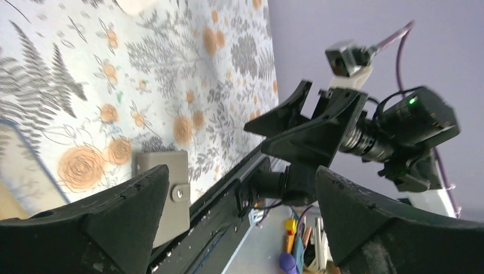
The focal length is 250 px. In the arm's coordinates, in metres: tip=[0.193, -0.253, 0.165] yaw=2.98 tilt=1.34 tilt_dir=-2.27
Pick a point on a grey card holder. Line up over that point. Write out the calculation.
Grey card holder: at (175, 216)
Going straight down, the gripper lands at: (78, 169)
Gap right in the image ≈ 0.109 m
Gap up in the image ≈ -0.058 m
Image right, in the arm's axes = (cos(yaw), sin(yaw)) = (cos(2.98), sin(2.98)) = (-0.987, 0.161)
Image up, in the arm's axes = (-sin(yaw), cos(yaw)) = (-0.161, -0.987)
Move = gap right × image right + gap up × image up = 0.109 × (-0.987, 0.161) + (-0.058) × (-0.161, -0.987) = (-0.098, 0.075) m
Goal = tip + move = (0.193, -0.253) + (-0.098, 0.075) = (0.095, -0.178) m
Length of the move = √((-0.098)² + 0.075²) = 0.123 m
Lined up before moving (within 0.02 m)? 0.123 ≥ 0.02, so no
